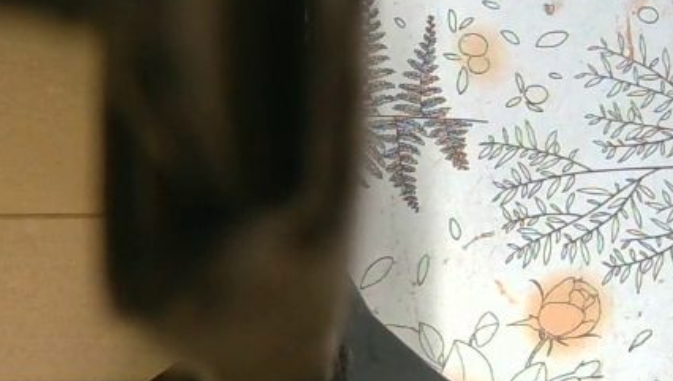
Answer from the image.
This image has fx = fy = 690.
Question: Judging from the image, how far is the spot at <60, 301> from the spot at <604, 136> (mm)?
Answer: 167 millimeters

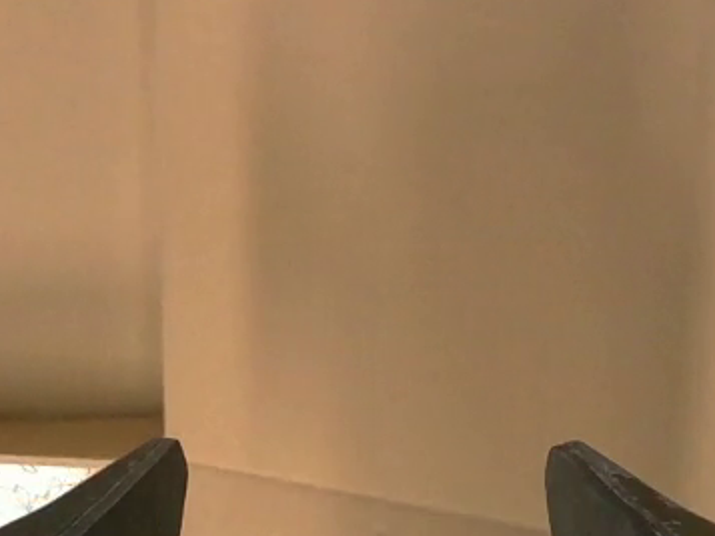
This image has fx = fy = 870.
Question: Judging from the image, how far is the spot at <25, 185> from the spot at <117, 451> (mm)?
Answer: 124 millimeters

